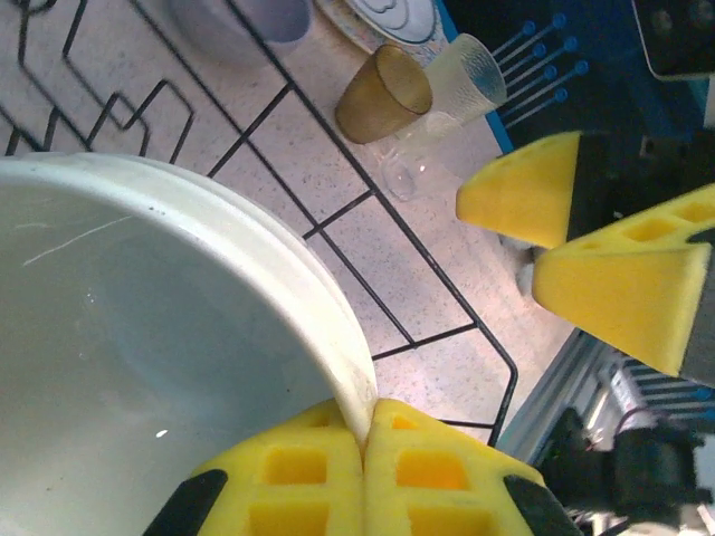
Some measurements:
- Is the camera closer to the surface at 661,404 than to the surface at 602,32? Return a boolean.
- false
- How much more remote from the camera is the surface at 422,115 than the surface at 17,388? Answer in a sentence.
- Behind the surface at 17,388, at a greater camera distance, sits the surface at 422,115, by 293 mm.
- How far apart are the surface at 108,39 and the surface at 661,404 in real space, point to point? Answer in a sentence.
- Measured in 3D, the distance from the surface at 108,39 to the surface at 661,404 is 862 mm.
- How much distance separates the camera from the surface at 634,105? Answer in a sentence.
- The surface at 634,105 sits 592 mm from the camera.
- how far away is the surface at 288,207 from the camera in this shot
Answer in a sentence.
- The distance from the camera to the surface at 288,207 comes out to 371 mm.
